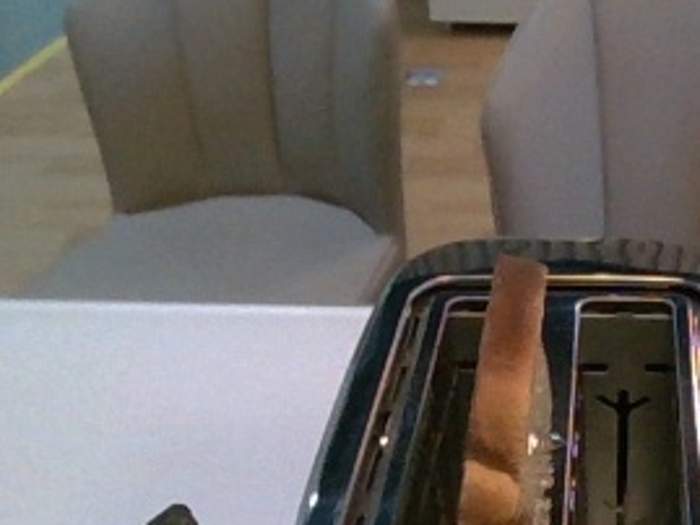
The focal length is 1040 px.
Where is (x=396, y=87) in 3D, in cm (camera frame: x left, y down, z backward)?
(-6.8, -24.0, -144.9)

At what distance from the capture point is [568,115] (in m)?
1.056

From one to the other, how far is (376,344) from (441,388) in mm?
32

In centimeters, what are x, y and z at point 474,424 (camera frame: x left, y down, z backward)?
(-3.9, 5.1, -32.0)

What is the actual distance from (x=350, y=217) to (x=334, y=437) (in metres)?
1.181

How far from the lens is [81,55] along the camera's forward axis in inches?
60.21

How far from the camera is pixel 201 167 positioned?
164.1 centimetres

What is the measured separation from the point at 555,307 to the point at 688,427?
0.088 metres

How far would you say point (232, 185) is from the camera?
1.649m

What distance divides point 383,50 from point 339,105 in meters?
0.110

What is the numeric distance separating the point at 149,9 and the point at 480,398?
129.8 centimetres

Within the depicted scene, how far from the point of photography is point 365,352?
40.4 cm

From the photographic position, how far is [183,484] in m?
0.640

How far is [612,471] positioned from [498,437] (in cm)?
15.3

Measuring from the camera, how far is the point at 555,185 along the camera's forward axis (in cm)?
106.7

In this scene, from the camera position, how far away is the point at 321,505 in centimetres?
33.4

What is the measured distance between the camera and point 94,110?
1.567 meters

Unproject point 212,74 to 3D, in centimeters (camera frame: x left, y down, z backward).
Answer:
(19.0, -26.9, -156.7)
